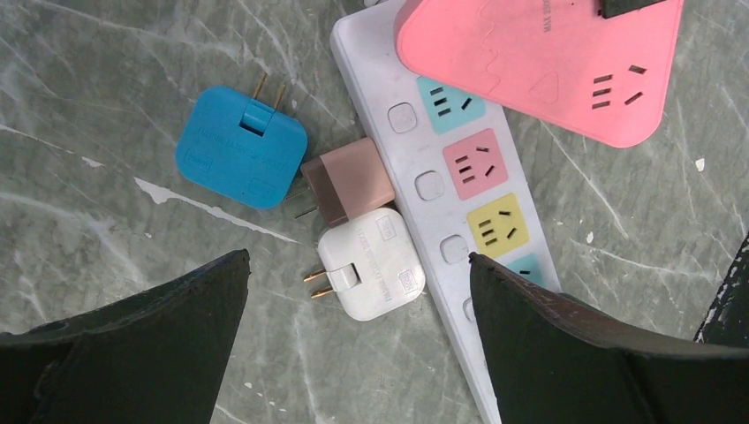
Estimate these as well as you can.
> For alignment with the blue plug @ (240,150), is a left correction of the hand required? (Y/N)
Y.
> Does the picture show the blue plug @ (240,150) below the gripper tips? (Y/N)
N.
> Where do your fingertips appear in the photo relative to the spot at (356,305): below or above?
Above.
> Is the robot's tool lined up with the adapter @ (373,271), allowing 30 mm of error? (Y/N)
N.
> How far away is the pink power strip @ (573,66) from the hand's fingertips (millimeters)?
127
